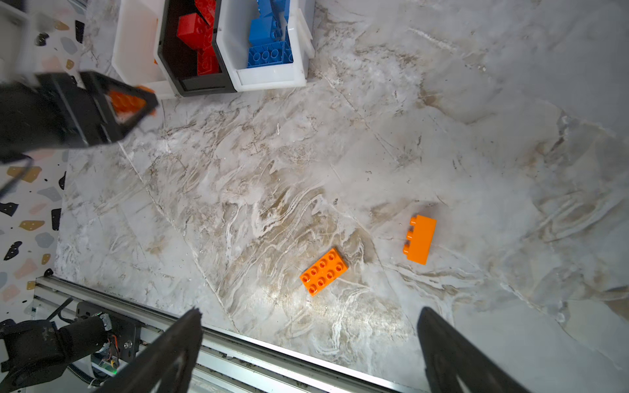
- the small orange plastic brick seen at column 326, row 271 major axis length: 6.3 cm.
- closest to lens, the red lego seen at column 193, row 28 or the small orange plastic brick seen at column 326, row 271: The small orange plastic brick.
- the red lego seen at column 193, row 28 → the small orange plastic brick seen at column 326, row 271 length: 41.1 cm.
